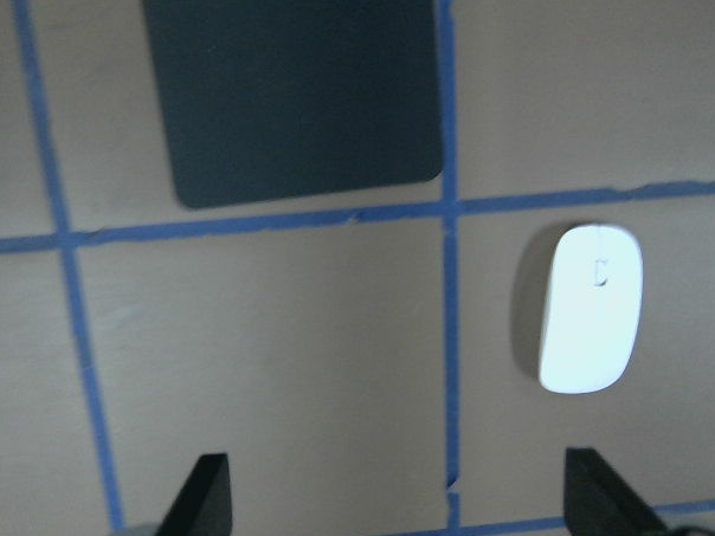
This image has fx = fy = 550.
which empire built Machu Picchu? The Inca Empire built Machu Picchu.
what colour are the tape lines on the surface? The tape lines are blue.
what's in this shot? A wrist-camera view of a greyish surface marked with a tape grid, with a dark mat at the top, a computer mouse on the right and two gripper fingers at the bottom.
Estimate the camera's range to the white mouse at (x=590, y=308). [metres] 0.358
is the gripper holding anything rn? No, nothing
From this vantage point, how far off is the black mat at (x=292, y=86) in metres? 0.320
